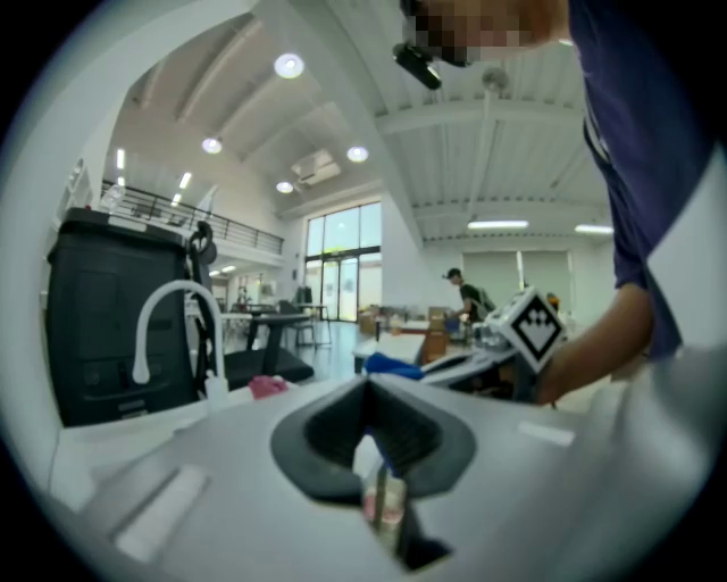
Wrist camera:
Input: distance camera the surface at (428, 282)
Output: 457 centimetres
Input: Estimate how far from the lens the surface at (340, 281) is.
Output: 589 centimetres
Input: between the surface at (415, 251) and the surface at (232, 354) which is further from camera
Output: the surface at (415, 251)
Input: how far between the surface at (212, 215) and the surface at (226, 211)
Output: 50 centimetres
